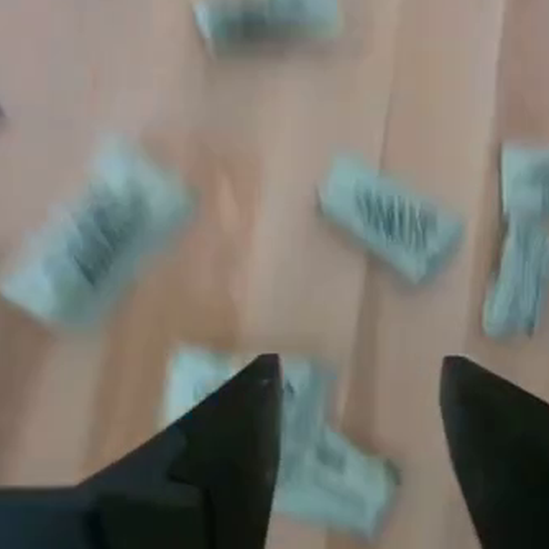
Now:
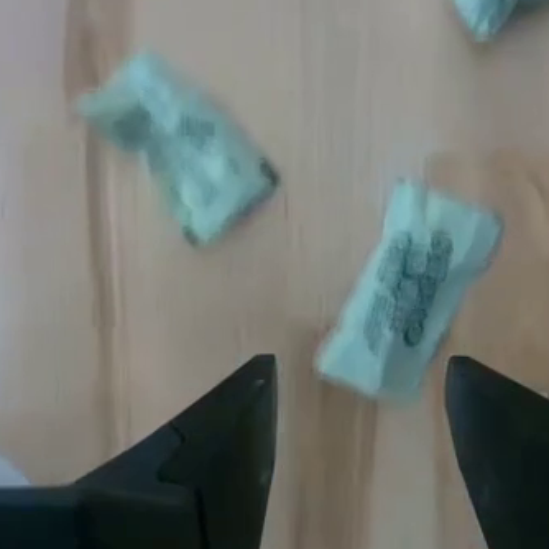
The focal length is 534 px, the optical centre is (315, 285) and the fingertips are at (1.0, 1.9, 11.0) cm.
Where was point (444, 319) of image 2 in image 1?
[130, 268]
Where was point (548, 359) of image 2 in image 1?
[212, 317]
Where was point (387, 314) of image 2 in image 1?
[75, 253]
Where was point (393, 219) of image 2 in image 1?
[98, 169]
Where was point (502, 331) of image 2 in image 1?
[179, 288]
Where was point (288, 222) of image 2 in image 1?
[2, 153]
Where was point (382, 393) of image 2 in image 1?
[57, 321]
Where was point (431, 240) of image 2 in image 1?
[129, 196]
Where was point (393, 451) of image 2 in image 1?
[59, 375]
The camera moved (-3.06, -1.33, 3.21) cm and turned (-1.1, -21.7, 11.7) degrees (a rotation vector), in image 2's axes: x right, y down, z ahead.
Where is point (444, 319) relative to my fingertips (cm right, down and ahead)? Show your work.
Same point in image 1: (130, 268)
Lens distortion: small
Corrected for the turn = (130, 268) rotated by (1.1, 21.7, -11.7) degrees = (337, 275)
Disparity in x = 337 − 444 = -107 px
Pixels from centre = 337 − 315 = 22 px
Depth = (focal length × move right − pixels from centre × move ahead) / disparity = (534 × (-3.06) − 22 × 3.21) / (-107) = (-1634.04 − 70.62) / (-107) = -1704.66 / (-107) = 15.9 cm
Right of the camera = (x − centre x) × depth / focal length = (444 − 315) × 15.9 / 534 = 3.8 cm
Down from the camera = (y − centre y) × depth / focal length = (319 − 285) × 15.9 / 534 = 1.0 cm
Offset = (right, down, depth) − fingertips = (3.8, 1.0, 15.9) − (1.0, 1.9, 11.0) = (2.8, -0.9, 4.9) cm
Is that point where the fingertips would close? no
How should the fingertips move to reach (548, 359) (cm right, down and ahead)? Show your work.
Same point in image 1: (212, 317)
Lens distortion: small
Corrected for the turn = (212, 317) rotated by (1.1, 21.7, -11.7) degrees = (423, 306)
Disparity in x = 423 − 548 = -125 px
Pixels from centre = 423 − 315 = 108 px
Depth = (focal length × move right − pixels from centre × move ahead) / disparity = (534 × (-3.06) − 108 × 3.21) / (-125) = (-1634.04 − 346.68) / (-125) = -1980.72 / (-125) = 15.8 cm
Right of the camera = (x − centre x) × depth / focal length = (548 − 315) × 15.8 / 534 = 6.9 cm
Down from the camera = (y − centre y) × depth / focal length = (359 − 285) × 15.8 / 534 = 2.2 cm
Offset = (right, down, depth) − fingertips = (6.9, 2.2, 15.8) − (1.0, 1.9, 11.0) = (5.9, 0.3, 4.8) cm
Is that point where the fingertips would close? no
